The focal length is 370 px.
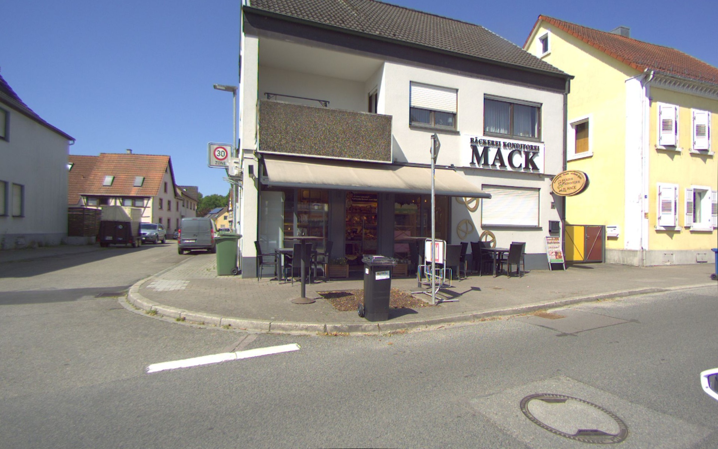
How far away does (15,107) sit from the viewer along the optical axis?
704 inches

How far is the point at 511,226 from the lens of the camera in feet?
40.0

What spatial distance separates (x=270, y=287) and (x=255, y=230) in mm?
2210

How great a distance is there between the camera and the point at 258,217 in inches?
385

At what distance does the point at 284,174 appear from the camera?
8.19 metres

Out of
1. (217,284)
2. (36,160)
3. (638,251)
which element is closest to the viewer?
(217,284)

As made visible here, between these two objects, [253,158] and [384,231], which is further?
[384,231]

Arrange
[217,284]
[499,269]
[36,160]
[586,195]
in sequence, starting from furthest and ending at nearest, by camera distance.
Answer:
1. [36,160]
2. [586,195]
3. [499,269]
4. [217,284]

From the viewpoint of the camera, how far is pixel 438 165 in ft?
36.5

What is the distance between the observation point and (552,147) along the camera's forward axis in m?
12.7

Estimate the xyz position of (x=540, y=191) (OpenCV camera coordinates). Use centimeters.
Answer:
(614, -119, 1267)

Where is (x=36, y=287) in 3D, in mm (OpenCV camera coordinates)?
(-6995, 1238, 7922)

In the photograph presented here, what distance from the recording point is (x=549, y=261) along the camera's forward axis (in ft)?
41.9

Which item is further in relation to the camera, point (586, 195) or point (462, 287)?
point (586, 195)

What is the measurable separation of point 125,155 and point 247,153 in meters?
45.3

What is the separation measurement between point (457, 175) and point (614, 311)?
5154 mm

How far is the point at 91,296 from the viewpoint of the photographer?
7.07 meters

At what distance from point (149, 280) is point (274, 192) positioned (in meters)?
3.59

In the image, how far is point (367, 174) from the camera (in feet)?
31.1

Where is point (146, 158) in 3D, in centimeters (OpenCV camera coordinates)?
(-2675, -820, 4579)

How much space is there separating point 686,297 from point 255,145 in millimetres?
10316

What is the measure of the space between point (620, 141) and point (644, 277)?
6666 millimetres

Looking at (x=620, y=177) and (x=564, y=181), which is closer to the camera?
(x=564, y=181)
